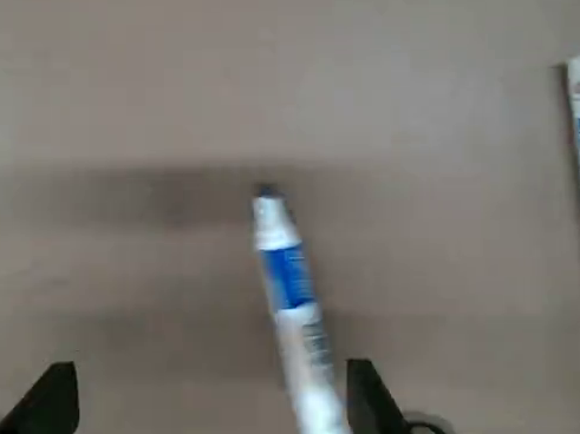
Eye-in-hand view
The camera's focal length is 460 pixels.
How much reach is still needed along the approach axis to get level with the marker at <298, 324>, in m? 0.058 m.
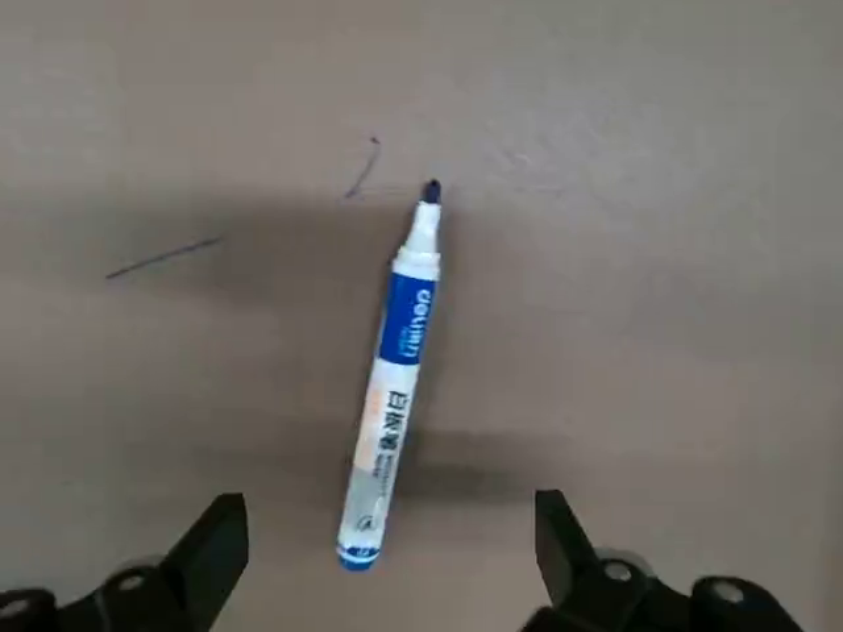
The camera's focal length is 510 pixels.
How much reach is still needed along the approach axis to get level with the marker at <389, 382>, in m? 0.013 m.
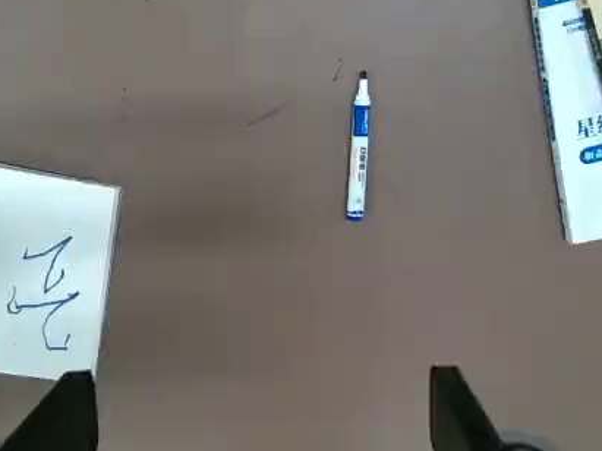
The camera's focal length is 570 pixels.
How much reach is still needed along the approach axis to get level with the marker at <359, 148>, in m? 0.363 m.
